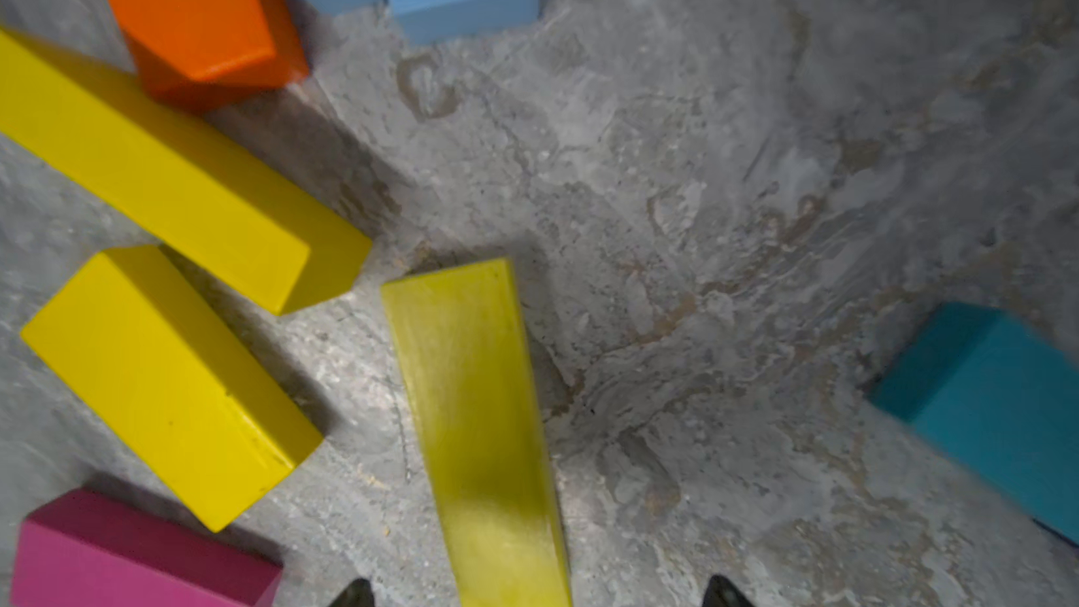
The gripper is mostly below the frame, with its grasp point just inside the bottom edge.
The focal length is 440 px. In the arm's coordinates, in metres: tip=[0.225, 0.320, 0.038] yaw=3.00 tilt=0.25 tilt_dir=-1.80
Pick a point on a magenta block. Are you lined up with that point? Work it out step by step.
Magenta block: at (114, 573)
Where the gripper would land: (545, 550)
Error right in the image ~ -0.113 m
Error up in the image ~ -0.008 m
Image right, in the arm's axes = (cos(yaw), sin(yaw)) = (cos(3.00), sin(3.00)) = (-0.990, 0.141)
Image up, in the arm's axes = (-sin(yaw), cos(yaw)) = (-0.141, -0.990)
Move = error right * image right + error up * image up = -0.113 * (-0.990, 0.141) + (-0.008) * (-0.141, -0.990) = (0.113, -0.008) m
New position = tip + move = (0.225, 0.320) + (0.113, -0.008) = (0.338, 0.312) m
Length of the move = sqrt(0.113**2 + (-0.008)**2) = 0.113 m
Lined up (within 0.02 m)? 0.113 >= 0.02, so no
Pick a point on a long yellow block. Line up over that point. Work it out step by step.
Long yellow block: at (459, 334)
Where the gripper would land: (545, 550)
Error right in the image ~ -0.020 m
Error up in the image ~ 0.053 m
Image right, in the arm's axes = (cos(yaw), sin(yaw)) = (cos(3.00), sin(3.00)) = (-0.990, 0.141)
Image up, in the arm's axes = (-sin(yaw), cos(yaw)) = (-0.141, -0.990)
Move = error right * image right + error up * image up = -0.020 * (-0.990, 0.141) + 0.053 * (-0.141, -0.990) = (0.012, -0.055) m
New position = tip + move = (0.225, 0.320) + (0.012, -0.055) = (0.237, 0.265) m
Length of the move = sqrt(0.012**2 + (-0.055)**2) = 0.056 m
Lined up before moving (within 0.02 m)? 0.056 >= 0.02, so no
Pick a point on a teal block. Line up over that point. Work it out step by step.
Teal block: at (986, 391)
Where the gripper would land: (545, 550)
Error right in the image ~ 0.102 m
Error up in the image ~ 0.041 m
Image right, in the arm's axes = (cos(yaw), sin(yaw)) = (cos(3.00), sin(3.00)) = (-0.990, 0.141)
Image up, in the arm's axes = (-sin(yaw), cos(yaw)) = (-0.141, -0.990)
Move = error right * image right + error up * image up = 0.102 * (-0.990, 0.141) + 0.041 * (-0.141, -0.990) = (-0.107, -0.026) m
New position = tip + move = (0.225, 0.320) + (-0.107, -0.026) = (0.118, 0.294) m
Length of the move = sqrt((-0.107)**2 + (-0.026)**2) = 0.110 m
Lined up before moving (within 0.02 m)? 0.110 >= 0.02, so no
